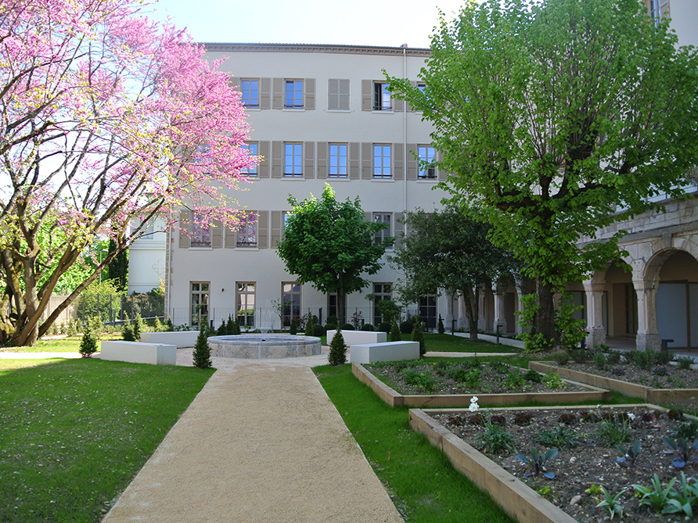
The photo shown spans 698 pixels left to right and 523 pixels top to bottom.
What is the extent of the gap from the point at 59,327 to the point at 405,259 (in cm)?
1671

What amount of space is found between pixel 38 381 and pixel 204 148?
42.6 ft

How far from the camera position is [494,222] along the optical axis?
1377cm

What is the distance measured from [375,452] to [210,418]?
2.99 m

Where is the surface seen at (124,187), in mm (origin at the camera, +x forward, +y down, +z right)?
(18885, -2516, -7619)

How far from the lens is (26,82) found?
1489 cm

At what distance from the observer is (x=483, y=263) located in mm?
21983

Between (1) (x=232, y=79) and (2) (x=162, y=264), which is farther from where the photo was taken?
(2) (x=162, y=264)

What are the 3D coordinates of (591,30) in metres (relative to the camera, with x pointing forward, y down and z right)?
(12.96, -5.29, 5.53)

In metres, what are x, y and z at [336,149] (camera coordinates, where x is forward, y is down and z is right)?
(31.77, -6.33, -0.69)

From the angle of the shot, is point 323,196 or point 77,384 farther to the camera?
point 323,196

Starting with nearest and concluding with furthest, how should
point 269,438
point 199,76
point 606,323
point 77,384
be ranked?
point 269,438 → point 77,384 → point 199,76 → point 606,323

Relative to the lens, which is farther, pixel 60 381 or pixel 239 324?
pixel 239 324

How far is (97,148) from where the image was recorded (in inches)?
599

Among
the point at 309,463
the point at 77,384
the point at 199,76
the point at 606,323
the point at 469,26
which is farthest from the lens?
the point at 606,323

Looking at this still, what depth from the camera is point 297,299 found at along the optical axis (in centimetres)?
3125

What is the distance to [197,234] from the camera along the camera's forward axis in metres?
30.5

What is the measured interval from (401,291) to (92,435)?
61.0 ft

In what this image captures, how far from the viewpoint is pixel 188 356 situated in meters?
17.6

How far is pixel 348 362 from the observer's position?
1571cm

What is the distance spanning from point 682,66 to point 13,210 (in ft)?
60.0

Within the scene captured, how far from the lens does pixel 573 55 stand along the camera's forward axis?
13.1 m

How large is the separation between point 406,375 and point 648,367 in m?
4.62
